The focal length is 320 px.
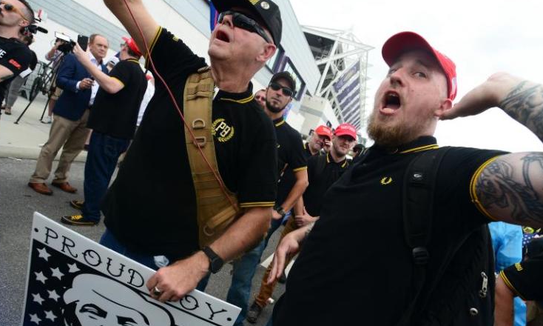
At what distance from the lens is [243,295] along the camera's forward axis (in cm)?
282

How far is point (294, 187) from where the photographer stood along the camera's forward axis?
376 centimetres

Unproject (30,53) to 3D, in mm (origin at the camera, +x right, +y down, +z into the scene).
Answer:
(-2235, -1019, 2910)

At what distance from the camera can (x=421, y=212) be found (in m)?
1.12

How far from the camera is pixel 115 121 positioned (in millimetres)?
3821

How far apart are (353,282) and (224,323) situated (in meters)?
0.53

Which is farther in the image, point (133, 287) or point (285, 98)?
point (285, 98)

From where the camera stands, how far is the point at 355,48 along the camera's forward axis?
133ft

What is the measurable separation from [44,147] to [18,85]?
3.86 metres

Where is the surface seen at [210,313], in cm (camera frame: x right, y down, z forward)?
(-24, 59, 130)

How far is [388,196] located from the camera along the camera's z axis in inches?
48.3

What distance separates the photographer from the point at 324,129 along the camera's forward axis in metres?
5.28

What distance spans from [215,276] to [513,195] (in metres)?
3.57

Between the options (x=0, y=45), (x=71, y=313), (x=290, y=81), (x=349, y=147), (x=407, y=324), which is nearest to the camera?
(x=407, y=324)

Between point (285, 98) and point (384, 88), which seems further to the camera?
point (285, 98)

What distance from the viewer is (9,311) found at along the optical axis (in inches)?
90.7

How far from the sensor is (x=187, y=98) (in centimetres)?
156

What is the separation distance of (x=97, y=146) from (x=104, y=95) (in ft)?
2.07

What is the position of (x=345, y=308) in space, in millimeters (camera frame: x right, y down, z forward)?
(277, 543, 1232)

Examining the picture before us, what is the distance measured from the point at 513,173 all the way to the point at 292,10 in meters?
23.5

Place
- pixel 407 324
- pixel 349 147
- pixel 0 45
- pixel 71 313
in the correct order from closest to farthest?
1. pixel 407 324
2. pixel 71 313
3. pixel 0 45
4. pixel 349 147

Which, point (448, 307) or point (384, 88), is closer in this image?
point (448, 307)

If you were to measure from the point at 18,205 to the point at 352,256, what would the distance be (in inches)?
158
